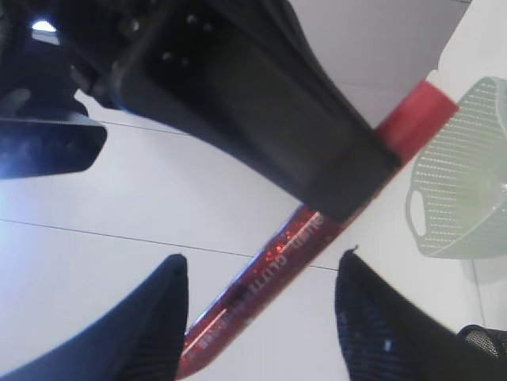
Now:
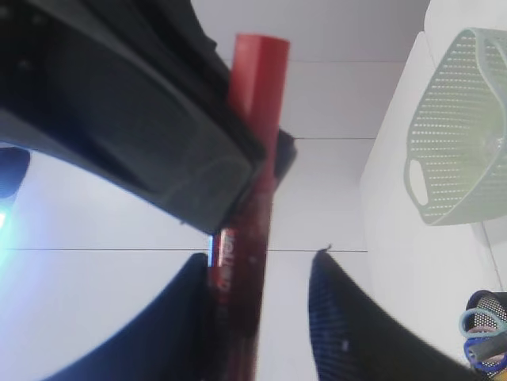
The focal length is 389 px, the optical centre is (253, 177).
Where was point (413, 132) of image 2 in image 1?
[419, 165]
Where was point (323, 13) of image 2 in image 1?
[339, 36]
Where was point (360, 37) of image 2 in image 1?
[371, 65]
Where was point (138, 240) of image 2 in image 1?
[127, 231]
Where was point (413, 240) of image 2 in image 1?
[400, 269]
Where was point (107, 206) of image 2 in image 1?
[101, 193]
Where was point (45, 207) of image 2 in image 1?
[38, 185]
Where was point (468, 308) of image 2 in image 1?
hidden
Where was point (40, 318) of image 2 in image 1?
[18, 296]
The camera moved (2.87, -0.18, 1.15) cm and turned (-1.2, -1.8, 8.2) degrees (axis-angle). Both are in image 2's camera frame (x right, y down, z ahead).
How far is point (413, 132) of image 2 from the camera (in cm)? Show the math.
In image 1: (419, 165)
Lens distortion: small
Without the rotation = (419, 165) rotated by (1.2, 1.8, -8.2) degrees = (430, 132)
Parallax in x = 430 − 413 = 17 px
Pixels from centre = 430 − 253 = 177 px
Depth = (focal length × move right − pixels from centre × move ahead) ÷ parallax = (389 × 2.87 − 177 × 1.15) ÷ 17 = (1116.43 − 203.55) ÷ 17 = 912.88 ÷ 17 = 53.7 cm
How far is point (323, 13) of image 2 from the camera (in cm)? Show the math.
In image 1: (339, 36)
Lens distortion: small
Without the rotation = (339, 36) rotated by (1.2, 1.8, -8.2) degrees = (331, 14)
Parallax in x = 331 − 323 = 8 px, too small to triangulate
Depth ≈ 128.4 cm
